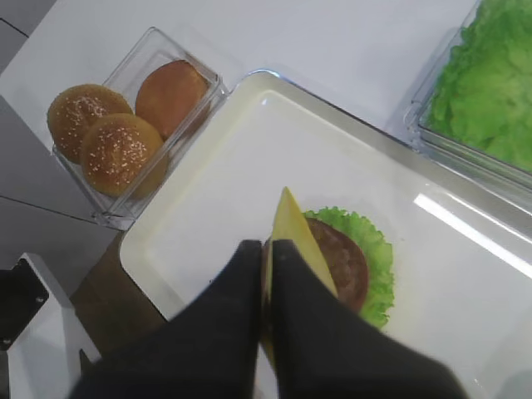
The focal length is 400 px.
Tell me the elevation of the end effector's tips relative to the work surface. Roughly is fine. 24 centimetres
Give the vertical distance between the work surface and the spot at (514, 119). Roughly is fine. 4 centimetres
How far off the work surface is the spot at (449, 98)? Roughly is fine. 7 centimetres
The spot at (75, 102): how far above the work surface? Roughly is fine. 7 centimetres
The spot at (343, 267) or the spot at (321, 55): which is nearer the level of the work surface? the spot at (321, 55)
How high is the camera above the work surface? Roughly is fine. 36 centimetres
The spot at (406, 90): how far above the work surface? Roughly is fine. 0 centimetres
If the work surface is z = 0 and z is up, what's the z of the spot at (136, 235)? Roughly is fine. 2 centimetres
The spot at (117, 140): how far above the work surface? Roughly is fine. 6 centimetres
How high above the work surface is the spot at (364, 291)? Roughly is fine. 4 centimetres
